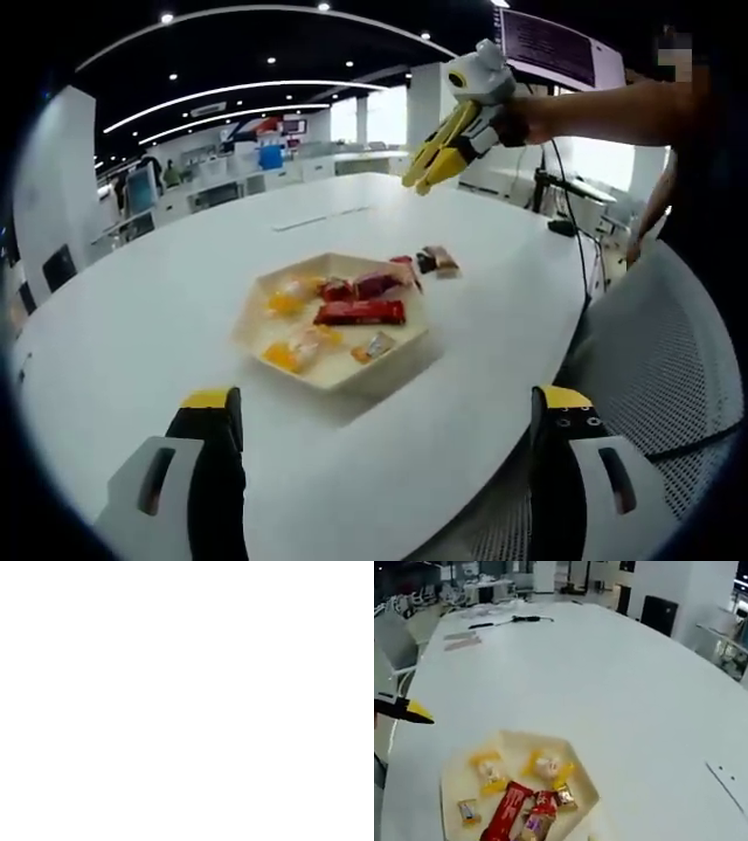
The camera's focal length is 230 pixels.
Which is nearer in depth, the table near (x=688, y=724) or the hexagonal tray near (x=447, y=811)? hexagonal tray
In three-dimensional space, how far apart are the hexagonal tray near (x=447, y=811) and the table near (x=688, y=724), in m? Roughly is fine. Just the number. 0.51
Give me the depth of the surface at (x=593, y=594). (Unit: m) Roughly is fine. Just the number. 5.60
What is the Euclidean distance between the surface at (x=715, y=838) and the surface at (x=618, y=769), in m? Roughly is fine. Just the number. 0.20
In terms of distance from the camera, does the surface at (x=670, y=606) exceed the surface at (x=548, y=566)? no
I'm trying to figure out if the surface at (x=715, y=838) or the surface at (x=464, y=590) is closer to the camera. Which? surface at (x=715, y=838)
